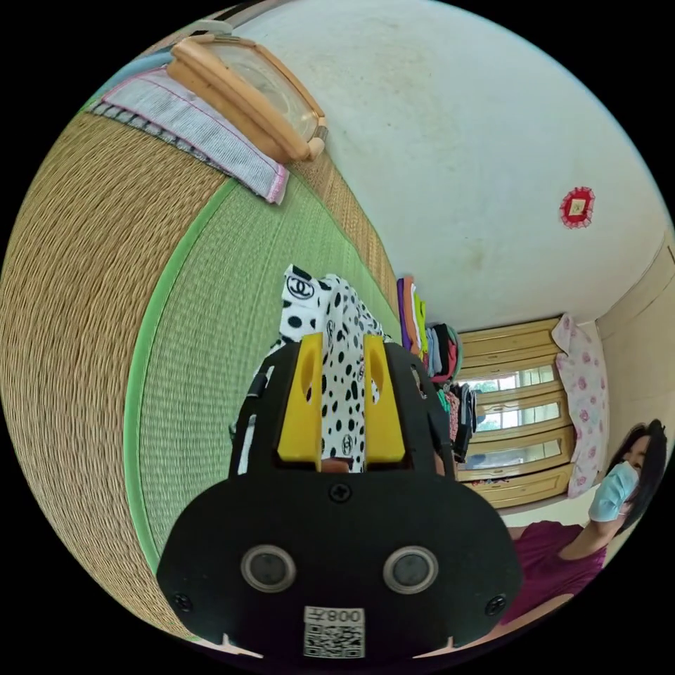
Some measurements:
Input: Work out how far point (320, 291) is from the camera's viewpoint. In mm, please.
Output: About 304 millimetres.
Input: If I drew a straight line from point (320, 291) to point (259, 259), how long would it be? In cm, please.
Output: About 10.7 centimetres.
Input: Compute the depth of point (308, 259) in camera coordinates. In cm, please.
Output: About 33.9 centimetres.
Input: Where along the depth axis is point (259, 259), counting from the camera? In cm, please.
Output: About 23.6 centimetres.
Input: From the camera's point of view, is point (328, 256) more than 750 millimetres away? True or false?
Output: False.
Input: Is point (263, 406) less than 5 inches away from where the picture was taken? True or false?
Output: True.
